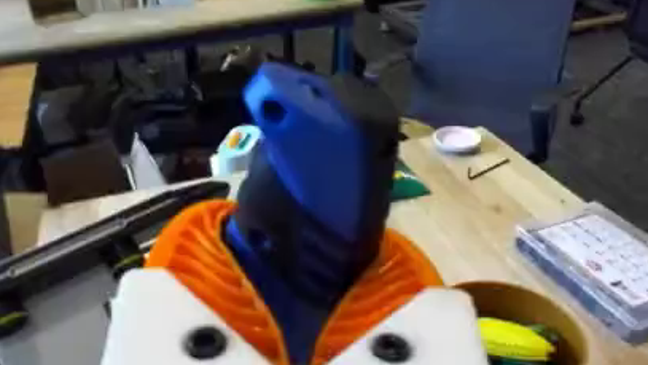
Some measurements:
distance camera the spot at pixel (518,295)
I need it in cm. About 58.2 centimeters.
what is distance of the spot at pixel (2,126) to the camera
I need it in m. Roughly 1.240 meters from the viewpoint.
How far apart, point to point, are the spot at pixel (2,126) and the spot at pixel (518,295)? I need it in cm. 113.7 centimeters or so.
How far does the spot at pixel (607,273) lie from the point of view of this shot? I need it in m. Its depth is about 0.683 meters.
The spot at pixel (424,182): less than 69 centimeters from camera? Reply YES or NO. NO
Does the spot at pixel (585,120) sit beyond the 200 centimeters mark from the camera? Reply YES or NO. YES
